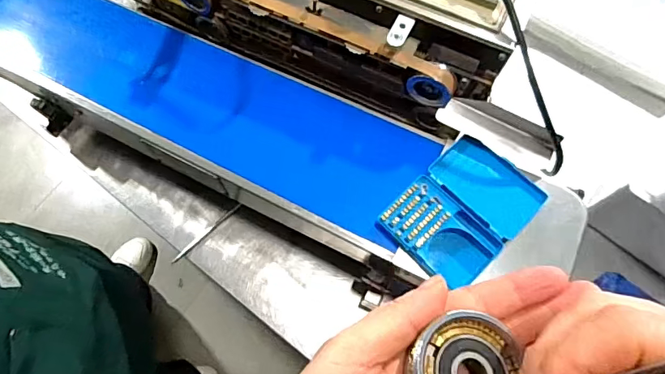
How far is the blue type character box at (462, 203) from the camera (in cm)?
46.1
